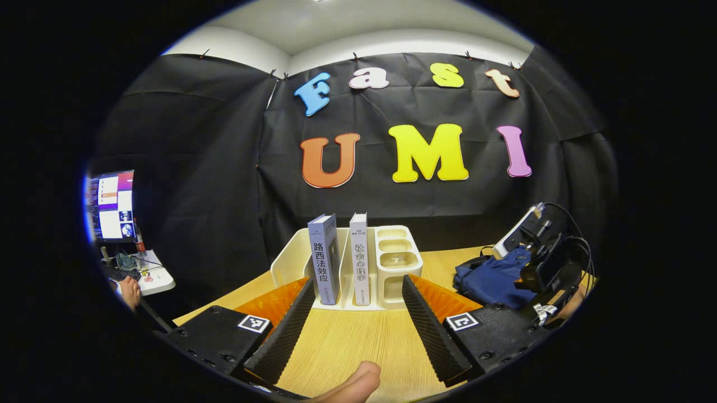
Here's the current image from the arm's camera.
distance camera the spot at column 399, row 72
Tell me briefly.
Approximately 714 millimeters.

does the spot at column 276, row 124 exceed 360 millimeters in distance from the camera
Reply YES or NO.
YES

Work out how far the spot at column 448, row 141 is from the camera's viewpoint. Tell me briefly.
684 millimeters from the camera.

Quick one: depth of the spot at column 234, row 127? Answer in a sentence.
The camera is 717 millimeters from the spot at column 234, row 127.

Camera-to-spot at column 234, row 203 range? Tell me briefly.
Looks like 761 millimeters.

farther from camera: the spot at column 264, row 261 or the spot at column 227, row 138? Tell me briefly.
Farther: the spot at column 264, row 261

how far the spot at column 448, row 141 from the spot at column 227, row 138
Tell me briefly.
Best guess: 1106 millimeters.

